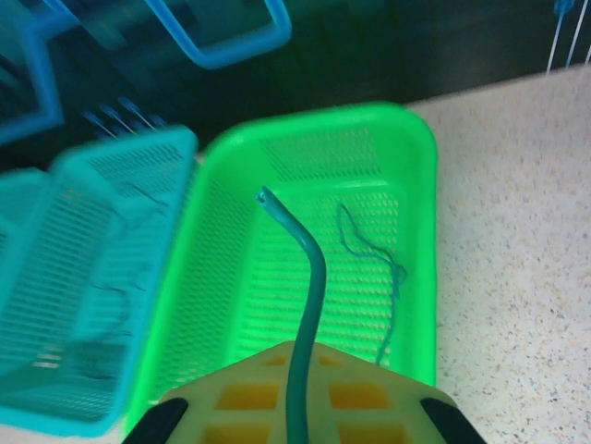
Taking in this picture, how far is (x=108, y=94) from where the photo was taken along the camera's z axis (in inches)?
19.19

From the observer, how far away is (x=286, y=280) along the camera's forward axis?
424 mm

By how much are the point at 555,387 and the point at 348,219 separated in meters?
0.245

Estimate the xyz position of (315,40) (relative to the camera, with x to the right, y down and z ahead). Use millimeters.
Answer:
(21, -206, 400)

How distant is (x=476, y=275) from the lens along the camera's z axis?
35.2 centimetres

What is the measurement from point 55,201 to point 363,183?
1.448 feet

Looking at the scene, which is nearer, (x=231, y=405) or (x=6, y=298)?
(x=231, y=405)

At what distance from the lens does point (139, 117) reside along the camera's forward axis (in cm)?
52.3

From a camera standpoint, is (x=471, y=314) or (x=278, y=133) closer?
(x=471, y=314)

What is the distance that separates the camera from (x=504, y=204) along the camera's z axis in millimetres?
370

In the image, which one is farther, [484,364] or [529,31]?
[529,31]

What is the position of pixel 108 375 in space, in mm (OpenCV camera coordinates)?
(-242, 192, 460)

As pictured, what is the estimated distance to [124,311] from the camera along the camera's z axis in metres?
0.500

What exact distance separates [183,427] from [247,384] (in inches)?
0.68

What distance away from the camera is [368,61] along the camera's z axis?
42.2 centimetres

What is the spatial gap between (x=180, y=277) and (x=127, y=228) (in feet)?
0.828

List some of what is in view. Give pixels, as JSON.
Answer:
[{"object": "teal cable", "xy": [316, 272]}]

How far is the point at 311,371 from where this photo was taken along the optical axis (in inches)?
2.86
